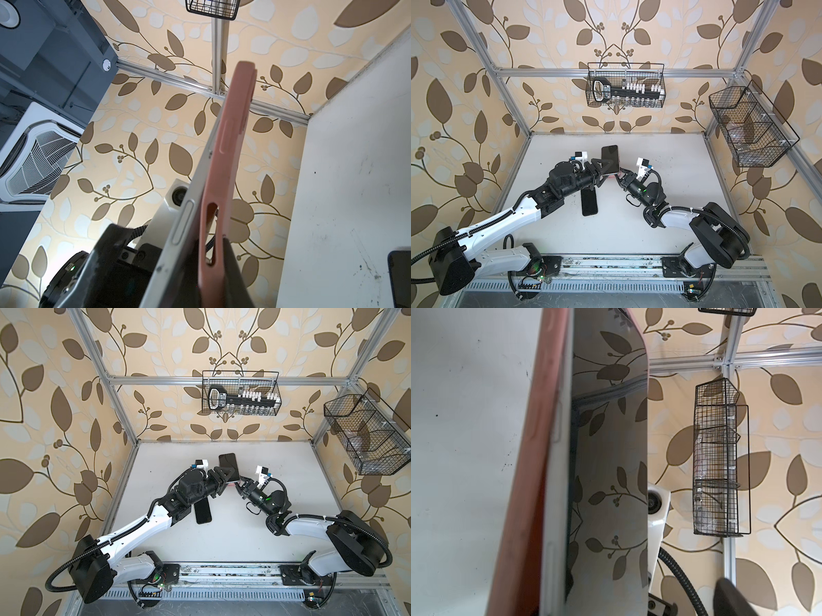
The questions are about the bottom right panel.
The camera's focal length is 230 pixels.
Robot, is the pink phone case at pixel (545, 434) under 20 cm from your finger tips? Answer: yes
